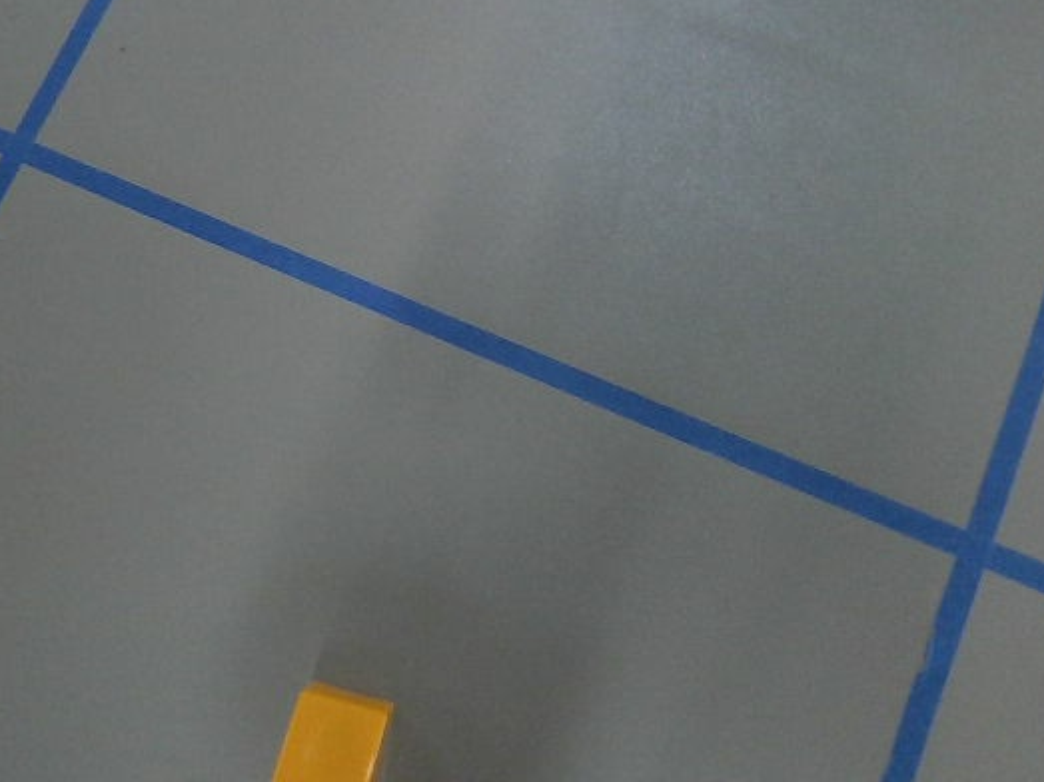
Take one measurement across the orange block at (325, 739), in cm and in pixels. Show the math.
Actual size ≈ 3.0 cm
Edge pixels: (290, 730), (377, 753)
Size in pixels = √((377 - 290)² + (753 - 730)²) = 90 px
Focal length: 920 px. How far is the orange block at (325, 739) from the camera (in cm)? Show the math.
Distance = focal length · actual size / size in pixels = 920 · 3.0 / 90 = 30.7 cm
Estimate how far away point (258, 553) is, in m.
0.343
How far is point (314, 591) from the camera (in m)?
0.338
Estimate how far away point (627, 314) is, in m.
0.351
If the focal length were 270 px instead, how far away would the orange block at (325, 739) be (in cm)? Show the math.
Distance = focal length · actual size / size in pixels = 270 · 3.0 / 90 = 9.0 cm
